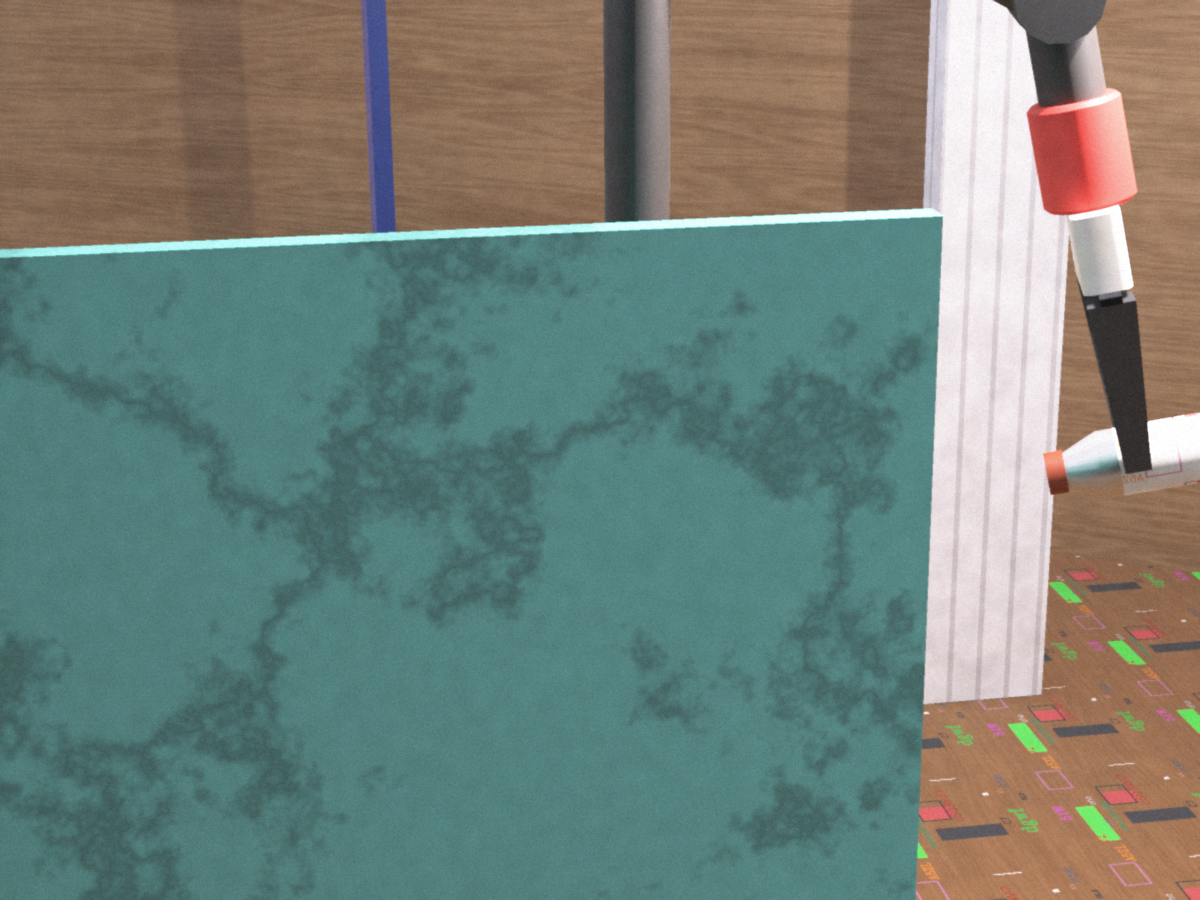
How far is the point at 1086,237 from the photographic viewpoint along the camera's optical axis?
1326 millimetres

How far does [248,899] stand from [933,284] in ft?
1.72

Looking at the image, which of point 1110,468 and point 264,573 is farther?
point 1110,468

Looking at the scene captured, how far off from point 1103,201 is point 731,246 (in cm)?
35.6

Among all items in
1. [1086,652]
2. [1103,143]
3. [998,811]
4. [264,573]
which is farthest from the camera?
[1086,652]

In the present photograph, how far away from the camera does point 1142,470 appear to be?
137.9 centimetres

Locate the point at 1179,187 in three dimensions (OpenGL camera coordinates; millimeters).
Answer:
(1145, 519, -4005)

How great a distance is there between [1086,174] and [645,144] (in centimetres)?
29.0

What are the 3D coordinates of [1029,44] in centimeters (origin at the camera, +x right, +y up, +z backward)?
(28.2, 26.6, -133.2)

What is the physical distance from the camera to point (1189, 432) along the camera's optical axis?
138.1cm

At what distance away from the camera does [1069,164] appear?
132.8 centimetres

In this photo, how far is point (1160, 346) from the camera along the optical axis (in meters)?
4.11

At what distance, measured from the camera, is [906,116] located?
4184mm

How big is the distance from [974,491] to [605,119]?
2.26 metres

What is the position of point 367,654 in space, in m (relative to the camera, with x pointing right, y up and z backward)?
(-0.130, -0.114, -1.131)

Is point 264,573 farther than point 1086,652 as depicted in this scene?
No

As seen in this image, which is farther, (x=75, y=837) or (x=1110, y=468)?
(x=1110, y=468)

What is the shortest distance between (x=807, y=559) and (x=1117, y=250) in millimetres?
338

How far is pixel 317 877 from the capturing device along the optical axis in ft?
3.83

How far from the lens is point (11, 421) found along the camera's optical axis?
1060 mm

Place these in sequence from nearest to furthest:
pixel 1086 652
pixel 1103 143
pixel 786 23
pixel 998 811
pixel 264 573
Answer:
pixel 264 573, pixel 1103 143, pixel 998 811, pixel 1086 652, pixel 786 23

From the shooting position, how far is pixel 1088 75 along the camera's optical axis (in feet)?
4.33

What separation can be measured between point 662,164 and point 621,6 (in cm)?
10.8
